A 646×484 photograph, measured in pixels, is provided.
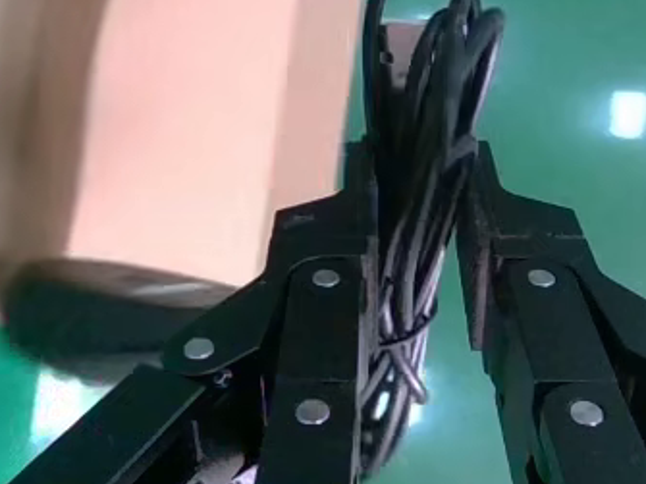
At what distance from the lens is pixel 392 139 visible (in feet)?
0.472

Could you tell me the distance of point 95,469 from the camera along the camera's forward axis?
0.086m

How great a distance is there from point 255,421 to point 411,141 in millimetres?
57

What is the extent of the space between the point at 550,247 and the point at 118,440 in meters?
0.063

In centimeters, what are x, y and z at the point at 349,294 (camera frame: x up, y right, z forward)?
(-0.6, 0.4, 10.9)

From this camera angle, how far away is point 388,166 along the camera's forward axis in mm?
144

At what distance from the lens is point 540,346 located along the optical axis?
98 millimetres

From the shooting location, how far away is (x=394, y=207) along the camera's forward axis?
14.3 centimetres

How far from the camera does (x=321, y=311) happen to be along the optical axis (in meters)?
0.106

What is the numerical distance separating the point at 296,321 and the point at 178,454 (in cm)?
2.1

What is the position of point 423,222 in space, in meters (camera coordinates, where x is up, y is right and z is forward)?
(0.003, 0.017, 0.141)

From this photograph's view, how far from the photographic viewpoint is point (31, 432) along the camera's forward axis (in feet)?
1.414

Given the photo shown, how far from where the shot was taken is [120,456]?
3.43 inches

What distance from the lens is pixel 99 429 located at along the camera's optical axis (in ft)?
0.298

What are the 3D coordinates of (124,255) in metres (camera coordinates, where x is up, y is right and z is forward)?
(-0.006, -0.095, 0.415)
